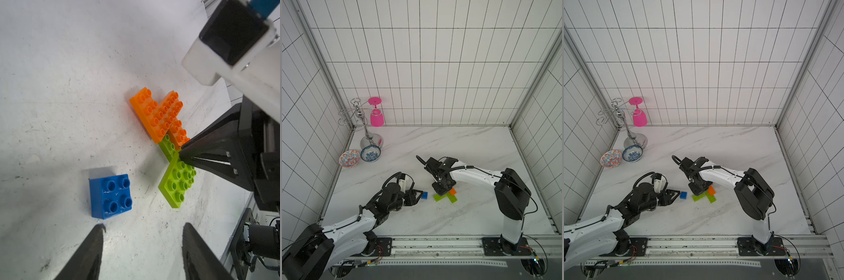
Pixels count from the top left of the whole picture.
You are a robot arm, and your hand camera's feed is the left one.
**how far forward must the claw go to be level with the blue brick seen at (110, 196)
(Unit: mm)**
Still 38 millimetres.

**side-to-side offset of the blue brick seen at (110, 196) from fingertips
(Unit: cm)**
That's 2.0 centimetres left.

